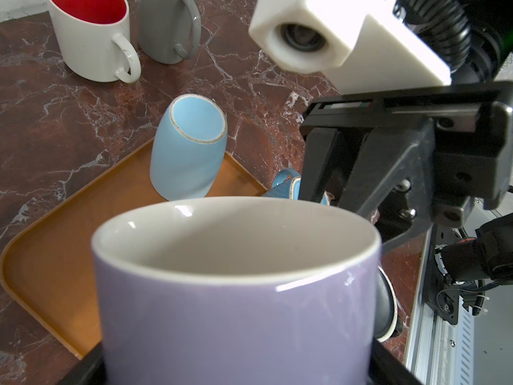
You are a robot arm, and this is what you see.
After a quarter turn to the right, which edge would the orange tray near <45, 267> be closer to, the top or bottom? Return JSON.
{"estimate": "top"}
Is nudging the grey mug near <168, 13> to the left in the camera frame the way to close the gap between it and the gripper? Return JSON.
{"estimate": "no"}
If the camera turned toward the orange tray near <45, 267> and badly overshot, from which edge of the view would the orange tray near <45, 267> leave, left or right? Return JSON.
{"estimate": "right"}
